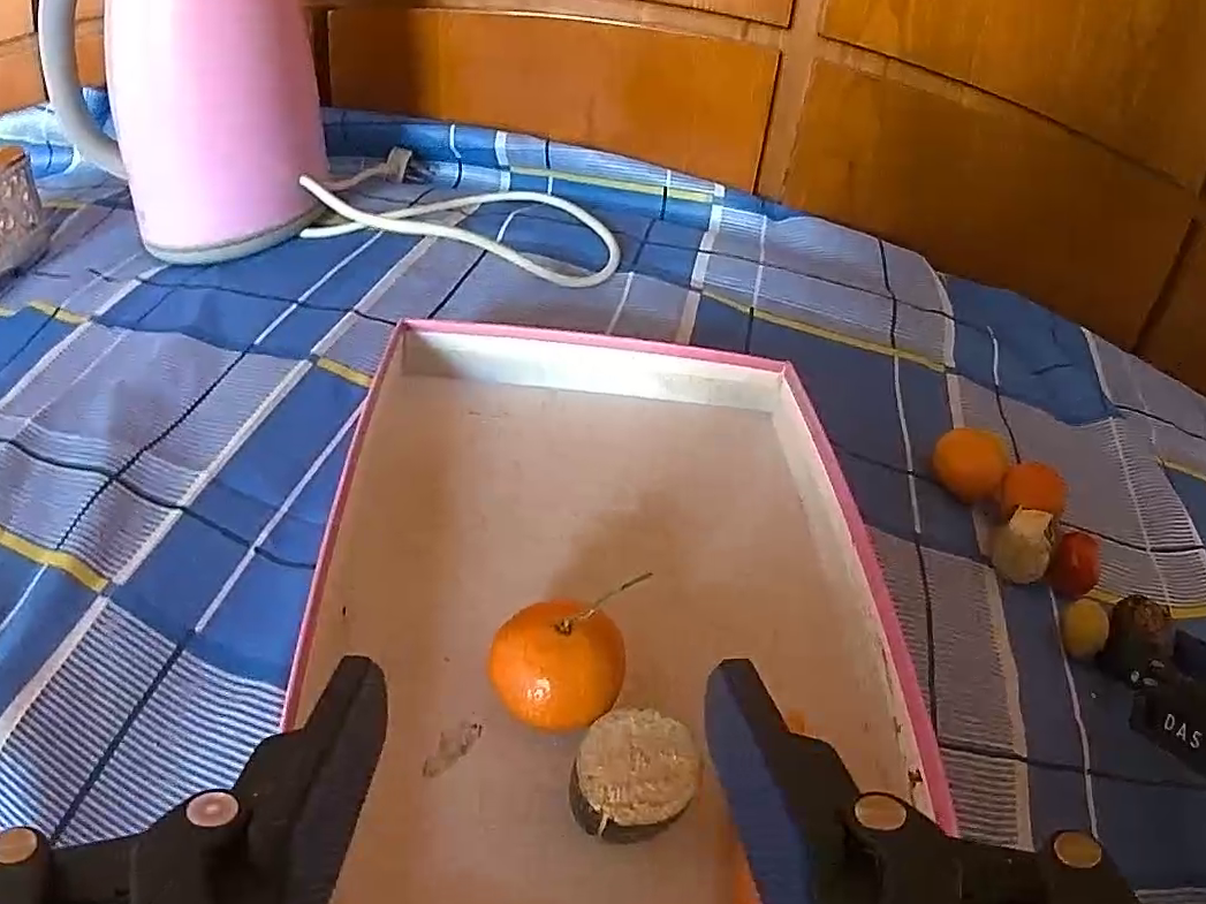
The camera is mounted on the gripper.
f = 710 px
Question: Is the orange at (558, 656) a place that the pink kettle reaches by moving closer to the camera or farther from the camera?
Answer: closer

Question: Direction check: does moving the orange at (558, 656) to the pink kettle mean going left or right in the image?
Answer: left

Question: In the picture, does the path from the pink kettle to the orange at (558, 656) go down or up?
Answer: down

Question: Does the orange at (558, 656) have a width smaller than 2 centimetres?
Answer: no

